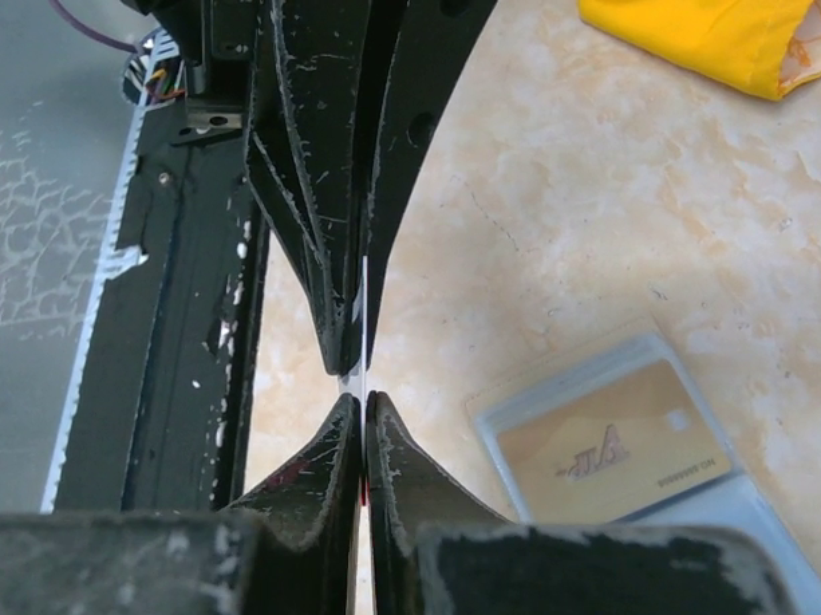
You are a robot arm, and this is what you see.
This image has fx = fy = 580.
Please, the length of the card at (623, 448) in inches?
3.3in
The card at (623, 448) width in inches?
2.1in
